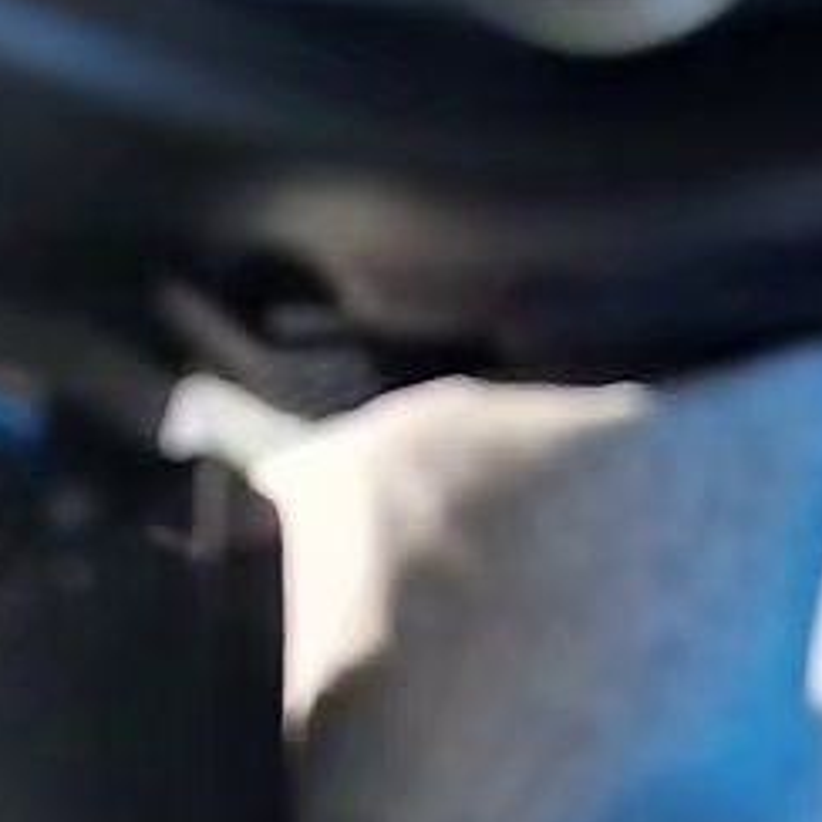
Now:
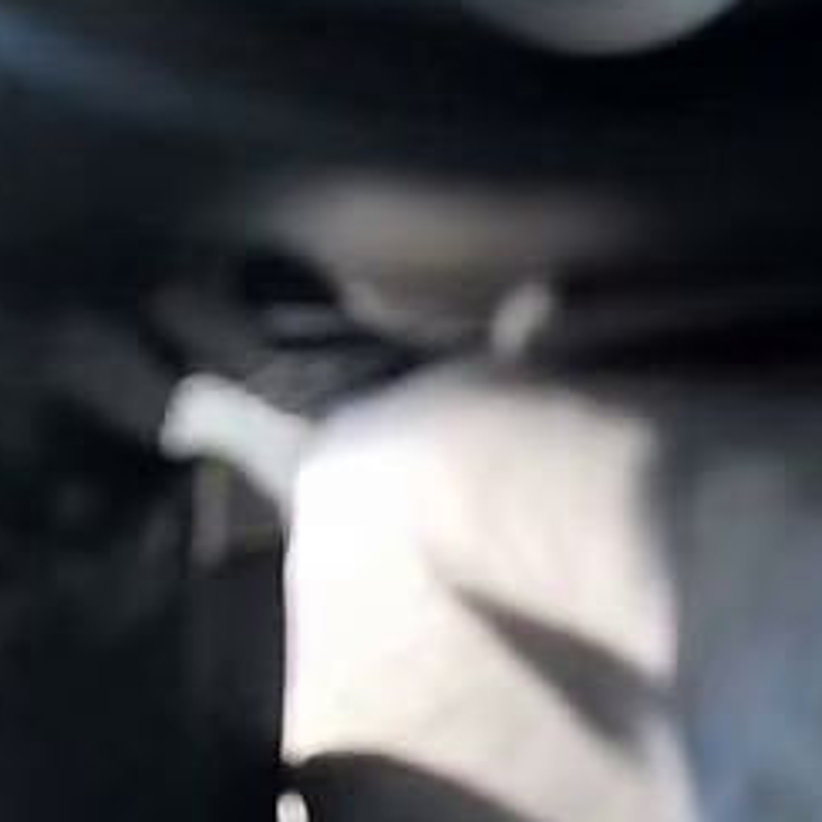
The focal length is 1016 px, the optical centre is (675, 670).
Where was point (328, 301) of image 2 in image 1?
on the gripper
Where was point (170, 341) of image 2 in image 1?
on the gripper
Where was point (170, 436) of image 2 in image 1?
on the gripper
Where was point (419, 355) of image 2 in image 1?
on the gripper
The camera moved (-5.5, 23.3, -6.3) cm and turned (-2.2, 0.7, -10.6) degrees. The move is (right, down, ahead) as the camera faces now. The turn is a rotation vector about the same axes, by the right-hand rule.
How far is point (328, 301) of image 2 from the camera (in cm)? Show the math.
Same point in image 1: it moves with the camera, so can't triangulate
Depth ≈ 6.6 cm
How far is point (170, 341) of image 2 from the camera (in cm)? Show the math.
Same point in image 1: it moves with the camera, so can't triangulate
Depth ≈ 6.4 cm
